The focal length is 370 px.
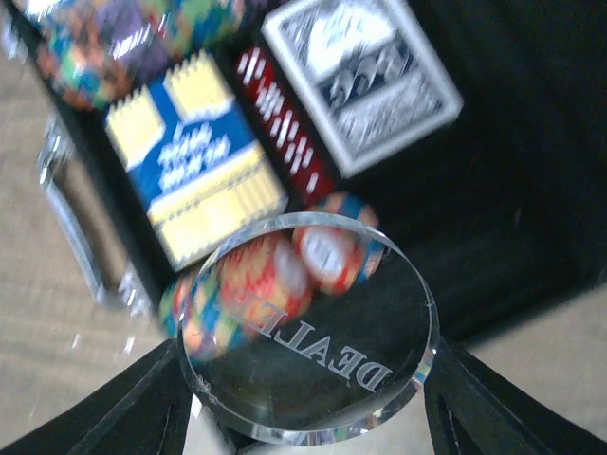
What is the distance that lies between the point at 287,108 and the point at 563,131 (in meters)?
0.130

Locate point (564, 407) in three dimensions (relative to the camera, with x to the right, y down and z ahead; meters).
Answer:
(0.142, 0.097, 0.198)

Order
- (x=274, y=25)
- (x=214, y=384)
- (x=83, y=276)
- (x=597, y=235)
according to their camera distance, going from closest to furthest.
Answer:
(x=214, y=384)
(x=597, y=235)
(x=274, y=25)
(x=83, y=276)

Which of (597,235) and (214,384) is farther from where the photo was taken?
(597,235)

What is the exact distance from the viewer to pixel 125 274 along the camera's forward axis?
0.718 feet

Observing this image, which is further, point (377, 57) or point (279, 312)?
point (377, 57)

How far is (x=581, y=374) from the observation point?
198mm

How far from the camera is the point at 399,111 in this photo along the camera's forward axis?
0.597 ft

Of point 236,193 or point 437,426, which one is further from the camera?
point 236,193

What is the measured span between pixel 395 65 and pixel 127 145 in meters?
0.143

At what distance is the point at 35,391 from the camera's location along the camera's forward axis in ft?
0.729

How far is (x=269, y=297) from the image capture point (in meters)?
0.085

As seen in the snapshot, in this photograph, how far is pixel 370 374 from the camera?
82 mm

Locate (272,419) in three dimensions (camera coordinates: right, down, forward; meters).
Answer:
(-0.006, 0.041, 0.079)

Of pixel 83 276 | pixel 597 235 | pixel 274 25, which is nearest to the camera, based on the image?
pixel 597 235

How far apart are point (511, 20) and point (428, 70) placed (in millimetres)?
40

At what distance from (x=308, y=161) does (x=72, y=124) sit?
0.122 metres

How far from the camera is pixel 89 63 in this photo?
18.1 cm

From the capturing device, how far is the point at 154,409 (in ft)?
0.215

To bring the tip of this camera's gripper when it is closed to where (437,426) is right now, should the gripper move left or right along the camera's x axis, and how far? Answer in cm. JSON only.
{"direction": "right", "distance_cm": 2.8}

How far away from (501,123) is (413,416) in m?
0.160

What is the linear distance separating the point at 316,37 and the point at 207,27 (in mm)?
56

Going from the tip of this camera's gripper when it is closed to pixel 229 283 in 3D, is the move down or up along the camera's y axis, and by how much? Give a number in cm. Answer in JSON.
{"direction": "up", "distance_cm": 2.2}

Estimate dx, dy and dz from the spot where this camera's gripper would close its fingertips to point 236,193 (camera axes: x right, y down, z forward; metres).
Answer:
(-0.034, -0.051, 0.092)

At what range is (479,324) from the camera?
0.186 meters

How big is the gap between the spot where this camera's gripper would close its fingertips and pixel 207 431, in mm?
153

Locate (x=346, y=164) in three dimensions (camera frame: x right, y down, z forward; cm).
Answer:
(2.2, -3.1, 18.4)
